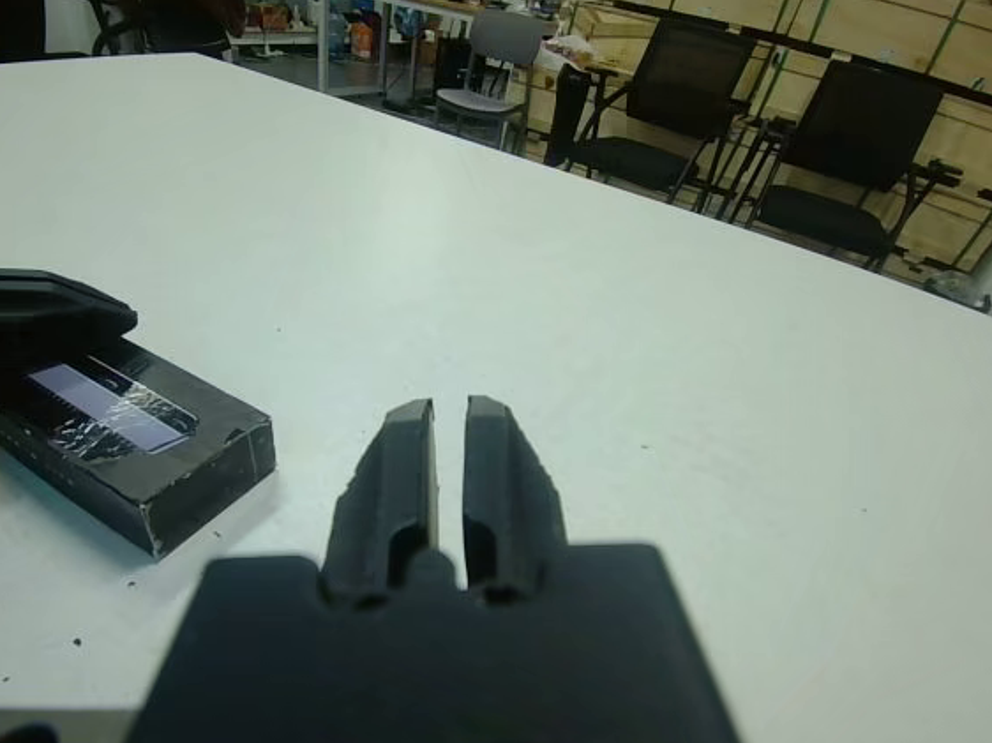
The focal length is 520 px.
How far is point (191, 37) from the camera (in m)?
1.982
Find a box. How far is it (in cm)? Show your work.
Pixel: (136, 438)
Edge pixels: (60, 490), (153, 355)
Size in pixels = √((153 − 60)² + (490 − 355)²) = 164 px
True size ≈ 5.9 cm
Depth = focal length × true size / size in pixels = 520 × 5.9 / 164 = 18.7 cm
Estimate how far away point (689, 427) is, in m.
0.270
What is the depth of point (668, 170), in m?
1.999
